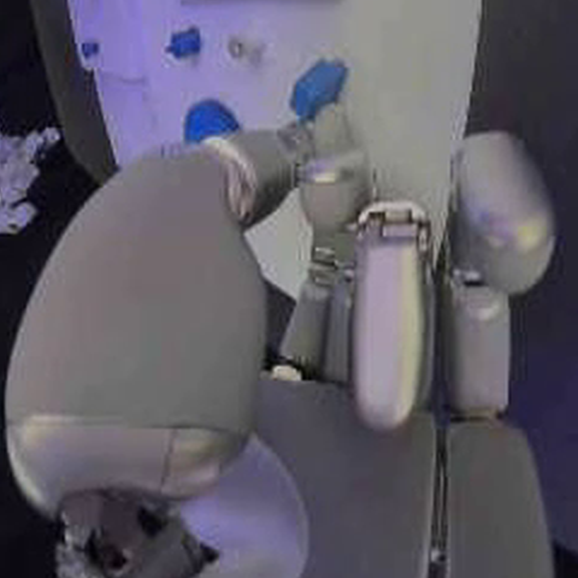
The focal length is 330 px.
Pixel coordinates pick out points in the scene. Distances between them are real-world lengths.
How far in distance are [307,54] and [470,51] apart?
0.234ft

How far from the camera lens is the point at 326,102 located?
4.73 inches

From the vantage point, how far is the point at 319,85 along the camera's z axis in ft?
0.377

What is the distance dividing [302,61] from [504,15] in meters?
0.088

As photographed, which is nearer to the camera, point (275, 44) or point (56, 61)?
point (275, 44)

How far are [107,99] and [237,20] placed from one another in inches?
9.96

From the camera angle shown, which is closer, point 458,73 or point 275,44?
point 458,73

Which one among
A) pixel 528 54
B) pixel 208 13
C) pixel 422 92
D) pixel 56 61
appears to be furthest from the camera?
pixel 56 61

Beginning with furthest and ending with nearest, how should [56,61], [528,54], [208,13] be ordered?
[56,61] → [208,13] → [528,54]

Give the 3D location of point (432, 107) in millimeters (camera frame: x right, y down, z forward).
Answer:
(56, -52, 108)

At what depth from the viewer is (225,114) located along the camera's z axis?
17.4 cm

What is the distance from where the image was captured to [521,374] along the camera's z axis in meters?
0.147

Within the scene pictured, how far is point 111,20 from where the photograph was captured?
200 mm

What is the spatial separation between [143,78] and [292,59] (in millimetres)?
158

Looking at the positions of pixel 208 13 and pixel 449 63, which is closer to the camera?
pixel 449 63

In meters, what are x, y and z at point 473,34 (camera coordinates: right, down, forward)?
(0.065, -0.064, 0.085)

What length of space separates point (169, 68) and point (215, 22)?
6.5 cm

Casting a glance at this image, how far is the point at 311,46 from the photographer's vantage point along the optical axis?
0.408 ft

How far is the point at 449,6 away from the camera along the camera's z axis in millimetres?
84

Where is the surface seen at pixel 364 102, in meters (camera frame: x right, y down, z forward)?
(0.033, -0.061, 0.124)

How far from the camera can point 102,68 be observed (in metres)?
0.245

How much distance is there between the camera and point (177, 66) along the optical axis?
0.623 feet

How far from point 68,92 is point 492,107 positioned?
1.876 ft
